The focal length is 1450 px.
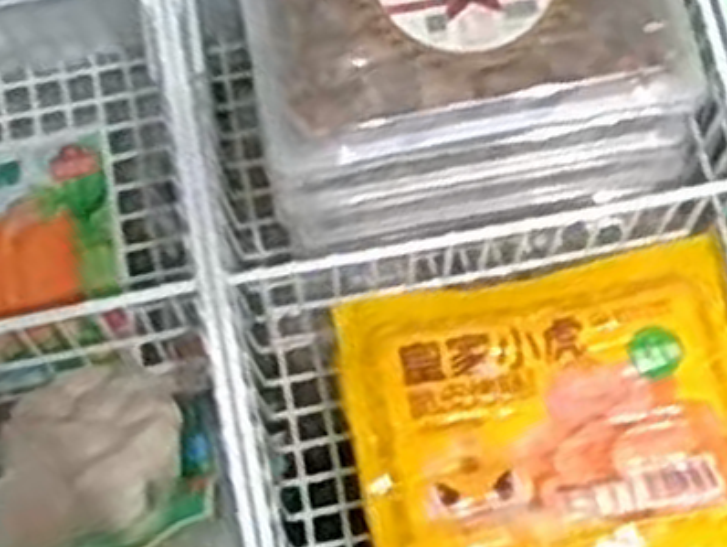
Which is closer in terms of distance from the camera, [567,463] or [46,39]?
[567,463]

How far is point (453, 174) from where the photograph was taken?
0.745 m

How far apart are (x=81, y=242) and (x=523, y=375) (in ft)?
0.918

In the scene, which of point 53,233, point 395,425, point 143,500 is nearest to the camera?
point 143,500

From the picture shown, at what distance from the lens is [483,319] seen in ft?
2.504

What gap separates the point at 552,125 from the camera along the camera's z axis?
716mm

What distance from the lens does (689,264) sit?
0.776 metres

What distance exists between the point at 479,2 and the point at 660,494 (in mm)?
263

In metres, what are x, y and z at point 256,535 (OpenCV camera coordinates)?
(-0.049, 0.120, 0.671)

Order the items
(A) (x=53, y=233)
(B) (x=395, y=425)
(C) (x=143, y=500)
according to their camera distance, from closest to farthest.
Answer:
1. (C) (x=143, y=500)
2. (B) (x=395, y=425)
3. (A) (x=53, y=233)

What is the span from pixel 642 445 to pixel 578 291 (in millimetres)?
88

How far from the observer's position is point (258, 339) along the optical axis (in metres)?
0.837

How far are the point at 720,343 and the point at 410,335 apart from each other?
0.542 ft

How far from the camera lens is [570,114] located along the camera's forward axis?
0.712m

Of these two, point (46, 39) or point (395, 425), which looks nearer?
point (395, 425)

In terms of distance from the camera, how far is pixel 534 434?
74.7cm

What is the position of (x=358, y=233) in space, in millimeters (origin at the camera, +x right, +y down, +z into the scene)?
(-2, -21, 777)

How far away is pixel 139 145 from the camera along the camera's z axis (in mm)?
905

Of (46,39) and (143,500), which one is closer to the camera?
(143,500)

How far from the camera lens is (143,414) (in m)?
0.743

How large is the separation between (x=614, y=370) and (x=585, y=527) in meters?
0.087

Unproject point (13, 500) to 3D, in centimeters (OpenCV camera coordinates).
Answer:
(-16.5, 10.7, 69.6)

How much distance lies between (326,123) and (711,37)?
201 millimetres
